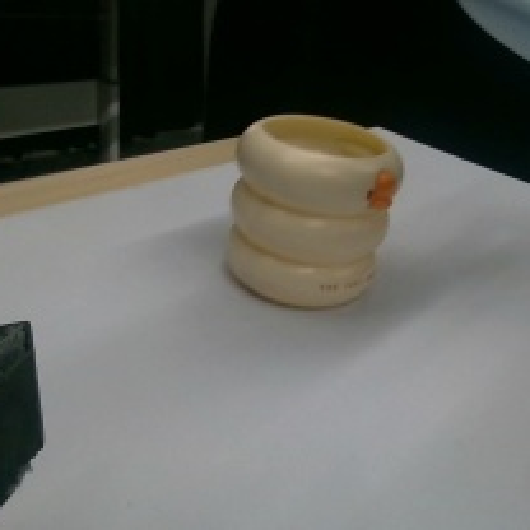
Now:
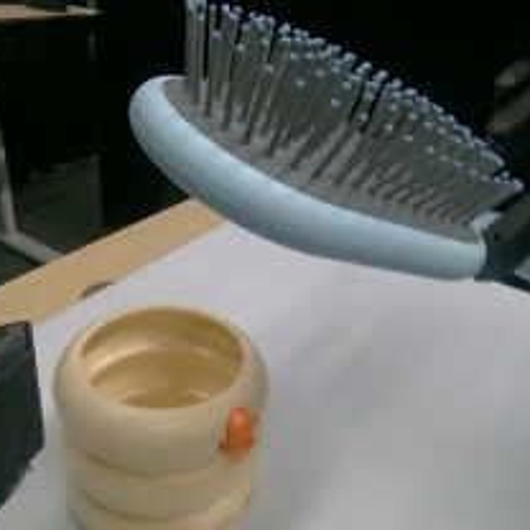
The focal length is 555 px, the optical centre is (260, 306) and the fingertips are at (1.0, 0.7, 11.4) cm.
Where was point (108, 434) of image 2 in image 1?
[283, 171]
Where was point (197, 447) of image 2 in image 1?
[350, 192]
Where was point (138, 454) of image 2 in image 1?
[302, 188]
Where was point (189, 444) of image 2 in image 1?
[344, 188]
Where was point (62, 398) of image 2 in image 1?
[246, 151]
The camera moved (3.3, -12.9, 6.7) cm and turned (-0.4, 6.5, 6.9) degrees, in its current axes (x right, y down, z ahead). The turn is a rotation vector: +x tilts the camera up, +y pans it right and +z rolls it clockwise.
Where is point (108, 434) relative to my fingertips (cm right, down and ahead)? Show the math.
In image 1: (283, 171)
Lens distortion: small
With the camera's turn undone = (283, 171) rotated by (0.4, -6.5, -6.9) degrees = (203, 168)
Shift in y = 168 - 434 = -266 px
Pixels from centre = 168 - 306 = -138 px
Depth = (focal length * move down - pixels from centre * move ahead) / shift = (555 * (-12.9) - (-138) * 6.7) / (-266) = (-7159.5 - (-924.6)) / (-266) = -6234.9 / (-266) = 23.4 cm
Right of the camera = (x - centre x) * depth / focal length = (108 - 260) * 23.4 / 555 = -6.4 cm
Down from the camera = (y - centre y) * depth / focal length = (434 - 306) * 23.4 / 555 = 5.4 cm
From the fingertips = (right, down, depth) - fingertips = (-6.4, 5.4, 23.4) - (1.0, 0.7, 11.4) = (-7.4, 4.7, 12.0) cm
Between the fingers? no
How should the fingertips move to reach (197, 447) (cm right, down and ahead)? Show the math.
In image 1: (350, 192)
Lens distortion: small
With the camera's turn undone = (350, 192) rotated by (0.4, -6.5, -6.9) degrees = (272, 183)
Shift in y = 183 - 447 = -264 px
Pixels from centre = 183 - 306 = -123 px
Depth = (focal length * move down - pixels from centre * move ahead) / shift = (555 * (-12.9) - (-123) * 6.7) / (-264) = (-7159.5 - (-824.1)) / (-264) = -6335.4 / (-264) = 24.0 cm
Right of the camera = (x - centre x) * depth / focal length = (197 - 260) * 24.0 / 555 = -2.7 cm
Down from the camera = (y - centre y) * depth / focal length = (447 - 306) * 24.0 / 555 = 6.1 cm
From the fingertips = (right, down, depth) - fingertips = (-2.7, 6.1, 24.0) - (1.0, 0.7, 11.4) = (-3.7, 5.4, 12.6) cm
Between the fingers? no
